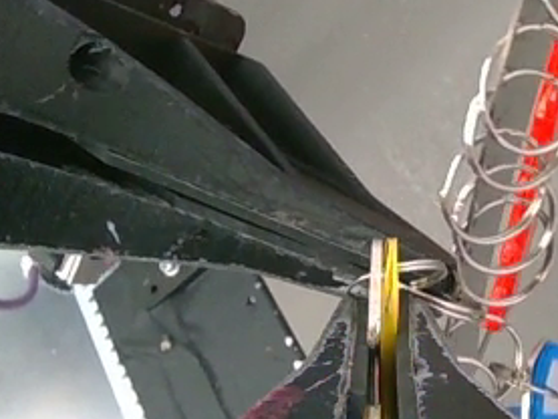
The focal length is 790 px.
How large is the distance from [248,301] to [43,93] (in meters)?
0.392

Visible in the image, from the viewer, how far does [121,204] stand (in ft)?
0.481

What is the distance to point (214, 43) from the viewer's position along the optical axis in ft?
0.633

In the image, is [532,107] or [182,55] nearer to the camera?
[532,107]

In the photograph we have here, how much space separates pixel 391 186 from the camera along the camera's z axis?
489mm

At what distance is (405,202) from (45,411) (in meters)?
0.300

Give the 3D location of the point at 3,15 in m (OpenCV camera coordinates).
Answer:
(-0.042, -0.030, 0.130)

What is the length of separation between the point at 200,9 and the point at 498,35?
1.096ft

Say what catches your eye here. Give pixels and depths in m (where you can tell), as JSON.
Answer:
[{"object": "blue-headed key", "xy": [554, 385]}, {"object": "yellow-headed key", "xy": [391, 289], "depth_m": 0.130}, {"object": "red clip", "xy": [518, 212], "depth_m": 0.151}]

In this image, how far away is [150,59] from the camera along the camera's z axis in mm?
176

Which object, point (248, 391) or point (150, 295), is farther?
point (150, 295)

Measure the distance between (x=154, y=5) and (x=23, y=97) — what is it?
0.050 metres

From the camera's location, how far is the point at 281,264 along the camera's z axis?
153 mm

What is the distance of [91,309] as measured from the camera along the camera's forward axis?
0.586 metres

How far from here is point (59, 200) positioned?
144mm

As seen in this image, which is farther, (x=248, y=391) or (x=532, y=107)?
(x=248, y=391)

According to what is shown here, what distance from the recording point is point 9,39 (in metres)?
0.132

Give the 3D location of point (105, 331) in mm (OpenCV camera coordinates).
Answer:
(-118, 85, 574)
